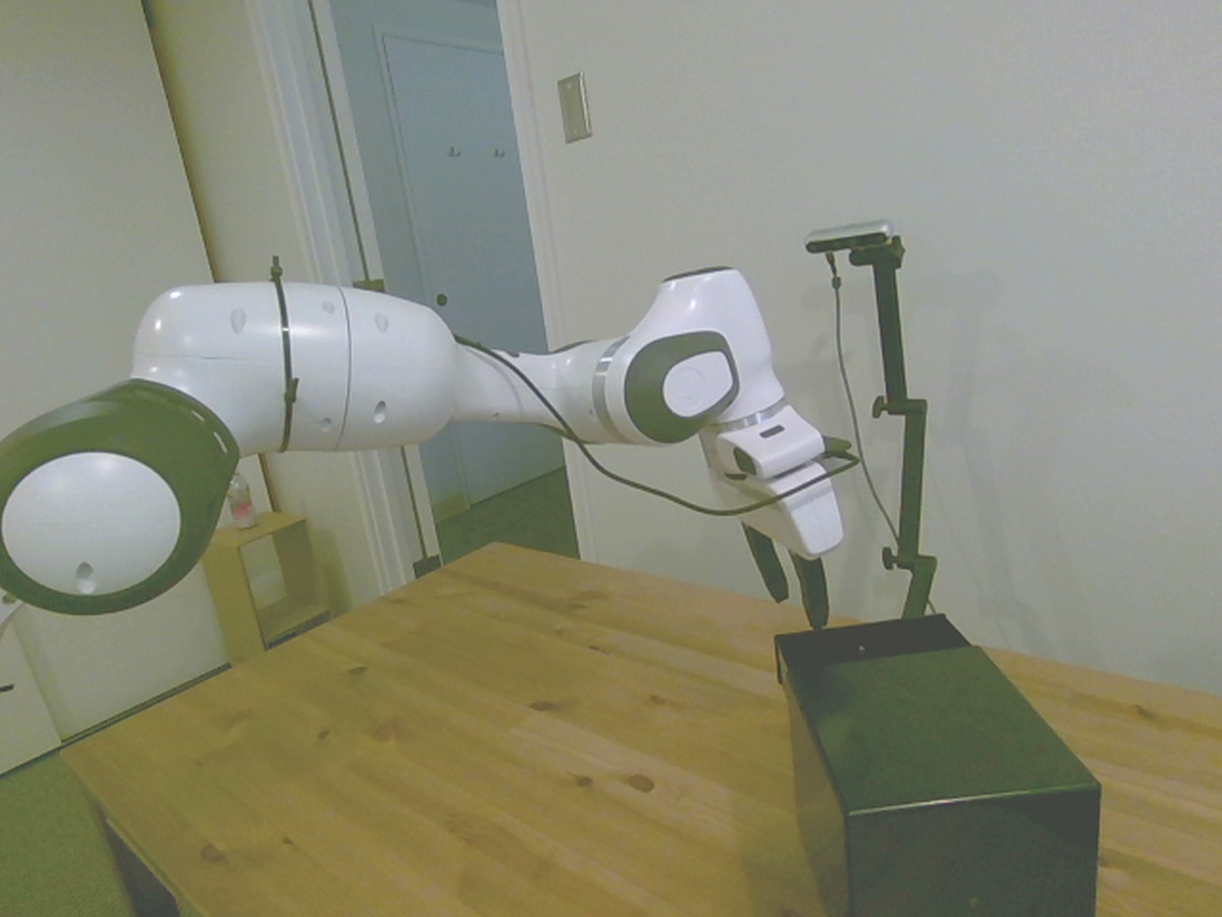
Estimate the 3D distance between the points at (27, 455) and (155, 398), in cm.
6.4
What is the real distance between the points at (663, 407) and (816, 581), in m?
0.23
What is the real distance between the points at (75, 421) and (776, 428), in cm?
49.2
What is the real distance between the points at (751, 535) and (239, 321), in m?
0.52
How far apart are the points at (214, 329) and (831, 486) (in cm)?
46.2
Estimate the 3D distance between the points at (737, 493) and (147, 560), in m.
0.51
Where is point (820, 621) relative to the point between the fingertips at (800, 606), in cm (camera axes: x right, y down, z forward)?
0.6, 0.5, -4.7
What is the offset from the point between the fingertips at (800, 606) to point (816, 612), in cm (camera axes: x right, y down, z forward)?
0.1, -0.5, -5.3
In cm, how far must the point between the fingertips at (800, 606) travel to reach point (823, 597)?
6.0
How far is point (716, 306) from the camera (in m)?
0.62
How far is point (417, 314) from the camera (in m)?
0.49
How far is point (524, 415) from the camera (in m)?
0.66
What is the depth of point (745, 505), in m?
0.73
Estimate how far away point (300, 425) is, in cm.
45.3
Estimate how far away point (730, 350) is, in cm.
61.7
